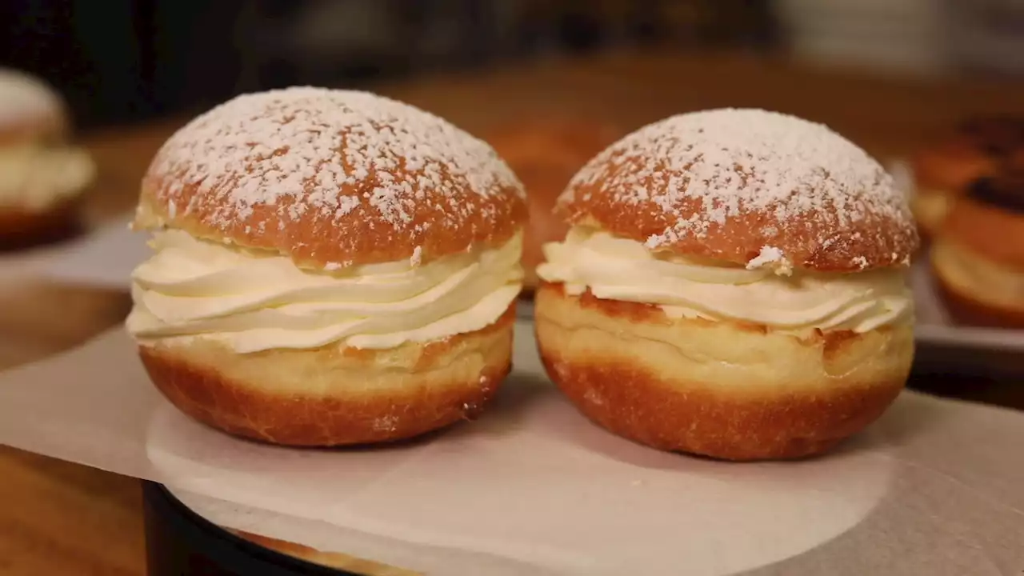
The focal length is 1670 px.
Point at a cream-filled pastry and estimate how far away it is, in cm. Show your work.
Position in the image: (326, 270)
Endpoints: (142, 263), (522, 276)
Size in the image = √((522 - 142)² + (276 - 263)²) = 380 px
Physical size ≈ 8.8 cm
Distance from the camera = focal length · physical size / size in the image = 1670 · 8.8 / 380 = 38.7 cm
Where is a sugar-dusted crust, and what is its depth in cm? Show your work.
Position in the image: (333, 181)
Endpoints: (152, 168), (523, 196)
Size in the image = √((523 - 152)² + (196 - 168)²) = 372 px
Physical size ≈ 8.7 cm
Distance from the camera = focal length · physical size / size in the image = 1670 · 8.7 / 372 = 39.1 cm
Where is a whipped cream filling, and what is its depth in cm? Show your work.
Position in the image: (314, 298)
Endpoints: (132, 298), (516, 294)
Size in the image = √((516 - 132)² + (298 - 294)²) = 384 px
Physical size ≈ 8.8 cm
Distance from the camera = focal length · physical size / size in the image = 1670 · 8.8 / 384 = 38.3 cm
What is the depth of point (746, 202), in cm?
38.0
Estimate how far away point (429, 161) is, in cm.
39.6
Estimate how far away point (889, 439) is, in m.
0.410
